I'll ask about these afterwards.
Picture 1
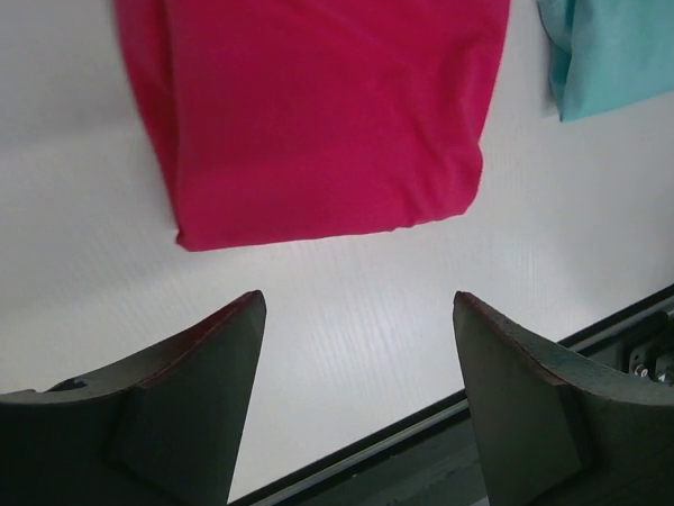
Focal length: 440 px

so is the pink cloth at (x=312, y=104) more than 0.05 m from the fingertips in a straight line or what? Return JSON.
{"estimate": true}
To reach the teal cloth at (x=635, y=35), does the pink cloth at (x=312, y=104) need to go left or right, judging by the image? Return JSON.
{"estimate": "right"}
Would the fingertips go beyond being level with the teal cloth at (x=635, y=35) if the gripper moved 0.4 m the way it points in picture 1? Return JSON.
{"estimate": true}
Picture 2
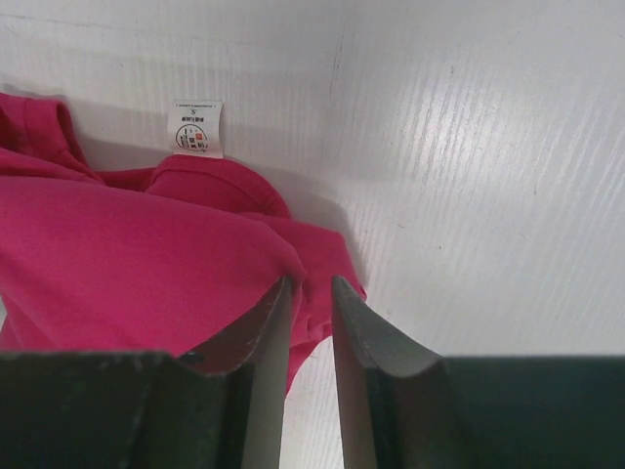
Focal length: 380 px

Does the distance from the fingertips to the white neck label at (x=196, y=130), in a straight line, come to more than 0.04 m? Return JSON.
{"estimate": true}
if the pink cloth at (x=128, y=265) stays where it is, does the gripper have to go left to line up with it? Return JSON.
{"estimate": true}
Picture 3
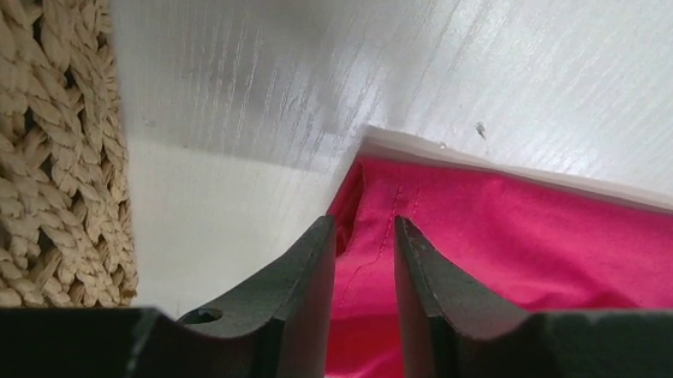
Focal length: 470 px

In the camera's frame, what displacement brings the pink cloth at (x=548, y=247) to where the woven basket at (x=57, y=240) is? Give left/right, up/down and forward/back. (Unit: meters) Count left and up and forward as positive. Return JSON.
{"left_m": 0.14, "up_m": 0.01, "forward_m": -0.07}
